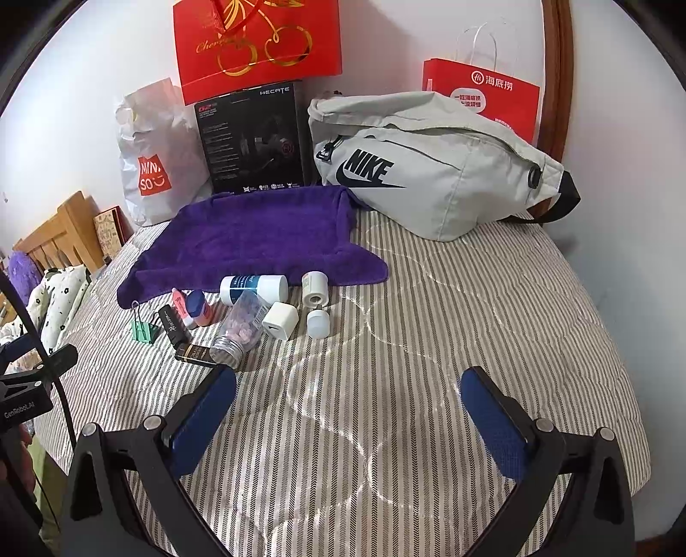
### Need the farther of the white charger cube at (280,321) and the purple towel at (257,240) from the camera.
the purple towel

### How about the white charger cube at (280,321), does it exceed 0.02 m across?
yes

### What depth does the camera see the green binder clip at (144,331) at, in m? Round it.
0.26 m

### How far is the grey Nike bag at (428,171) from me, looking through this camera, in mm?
306 mm

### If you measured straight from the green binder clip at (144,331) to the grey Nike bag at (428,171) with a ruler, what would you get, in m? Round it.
0.42 m

